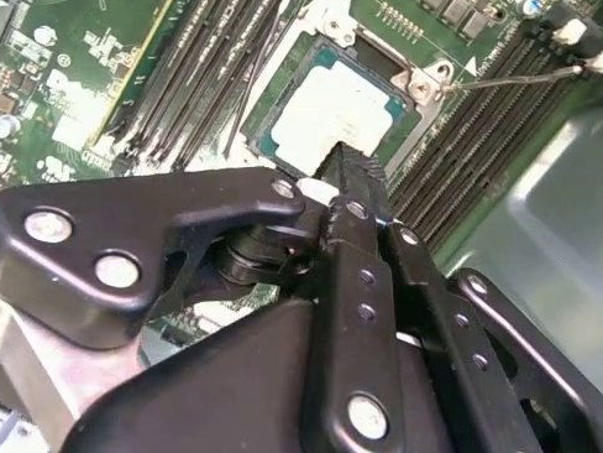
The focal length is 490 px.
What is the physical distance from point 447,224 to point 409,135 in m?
0.051

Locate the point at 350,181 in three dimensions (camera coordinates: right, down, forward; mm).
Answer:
(15, -14, 149)

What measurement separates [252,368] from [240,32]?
0.168m

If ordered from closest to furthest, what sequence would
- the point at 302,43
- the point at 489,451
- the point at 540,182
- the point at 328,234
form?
1. the point at 489,451
2. the point at 328,234
3. the point at 302,43
4. the point at 540,182

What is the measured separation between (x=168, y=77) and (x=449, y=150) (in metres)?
0.132

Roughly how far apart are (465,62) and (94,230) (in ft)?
0.613

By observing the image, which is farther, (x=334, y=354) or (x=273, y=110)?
(x=273, y=110)

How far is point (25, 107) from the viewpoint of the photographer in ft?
0.715

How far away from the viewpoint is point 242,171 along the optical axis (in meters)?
0.115

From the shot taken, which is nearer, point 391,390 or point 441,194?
point 391,390

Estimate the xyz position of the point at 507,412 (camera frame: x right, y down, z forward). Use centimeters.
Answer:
(3.3, 3.0, 7.9)

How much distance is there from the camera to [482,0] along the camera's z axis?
0.201 meters

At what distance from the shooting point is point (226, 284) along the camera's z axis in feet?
0.372

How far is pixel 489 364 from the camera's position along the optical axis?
8.9cm

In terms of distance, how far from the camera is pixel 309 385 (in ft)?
0.237

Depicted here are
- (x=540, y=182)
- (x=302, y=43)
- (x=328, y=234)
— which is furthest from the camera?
(x=540, y=182)

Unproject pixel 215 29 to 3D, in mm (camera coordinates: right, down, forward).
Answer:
(-36, -83, 203)

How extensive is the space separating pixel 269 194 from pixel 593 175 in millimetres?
157

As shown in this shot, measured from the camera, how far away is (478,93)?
21.8 cm

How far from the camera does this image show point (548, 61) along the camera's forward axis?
0.209 meters

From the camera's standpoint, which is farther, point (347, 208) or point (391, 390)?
point (347, 208)

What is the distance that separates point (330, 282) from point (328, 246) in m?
0.017

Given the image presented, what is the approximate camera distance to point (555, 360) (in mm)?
107
